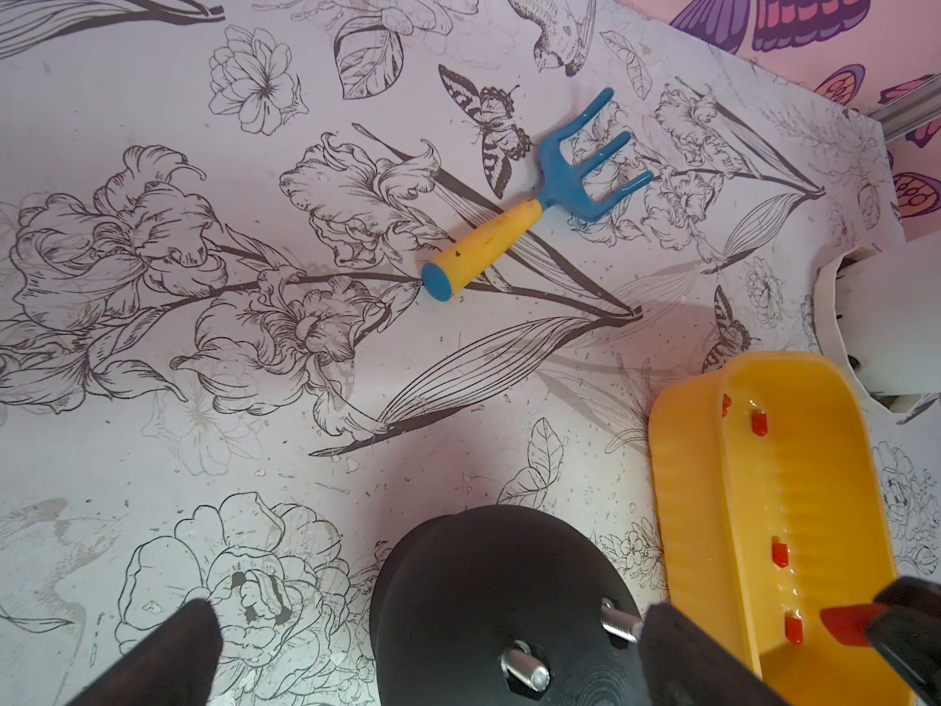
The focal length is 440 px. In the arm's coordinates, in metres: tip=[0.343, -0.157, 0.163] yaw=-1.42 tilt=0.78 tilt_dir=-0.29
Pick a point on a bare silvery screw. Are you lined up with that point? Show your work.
Bare silvery screw: at (619, 621)
Going straight down, the gripper lands at: (322, 543)
Error right in the image ~ 0.088 m
Error up in the image ~ -0.016 m
Image right, in the arm's axes = (cos(yaw), sin(yaw)) = (cos(-1.42), sin(-1.42)) = (0.150, -0.989)
Image up, in the arm's axes = (-sin(yaw), cos(yaw)) = (0.989, 0.150)
Move = error right * image right + error up * image up = 0.088 * (0.150, -0.989) + (-0.016) * (0.989, 0.150) = (-0.003, -0.089) m
New position = tip + move = (0.343, -0.157) + (-0.003, -0.089) = (0.340, -0.246) m
Distance to move = sqrt((-0.003)**2 + (-0.089)**2) = 0.089 m
Lined up (within 0.02 m)? 0.089 >= 0.02, so no
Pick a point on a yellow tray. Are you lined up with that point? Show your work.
Yellow tray: at (748, 492)
Going straight down, the gripper lands at: (322, 543)
Error right in the image ~ 0.346 m
Error up in the image ~ 0.021 m
Image right, in the arm's axes = (cos(yaw), sin(yaw)) = (cos(-1.42), sin(-1.42)) = (0.150, -0.989)
Image up, in the arm's axes = (-sin(yaw), cos(yaw)) = (0.989, 0.150)
Move = error right * image right + error up * image up = 0.346 * (0.150, -0.989) + 0.021 * (0.989, 0.150) = (0.073, -0.339) m
New position = tip + move = (0.343, -0.157) + (0.073, -0.339) = (0.416, -0.496) m
Distance to move = sqrt(0.073**2 + (-0.339)**2) = 0.347 m
Lined up (within 0.02 m)? 0.347 >= 0.02, so no
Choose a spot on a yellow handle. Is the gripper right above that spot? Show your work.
Yellow handle: at (464, 260)
Going straight down, the gripper lands at: (322, 543)
Error right in the image ~ 0.073 m
Error up in the image ~ 0.153 m
Image right, in the arm's axes = (cos(yaw), sin(yaw)) = (cos(-1.42), sin(-1.42)) = (0.150, -0.989)
Image up, in the arm's axes = (-sin(yaw), cos(yaw)) = (0.989, 0.150)
Move = error right * image right + error up * image up = 0.073 * (0.150, -0.989) + 0.153 * (0.989, 0.150) = (0.162, -0.049) m
New position = tip + move = (0.343, -0.157) + (0.162, -0.049) = (0.505, -0.206) m
Distance to move = sqrt(0.162**2 + (-0.049)**2) = 0.169 m
Lined up (within 0.02 m)? 0.169 >= 0.02, so no
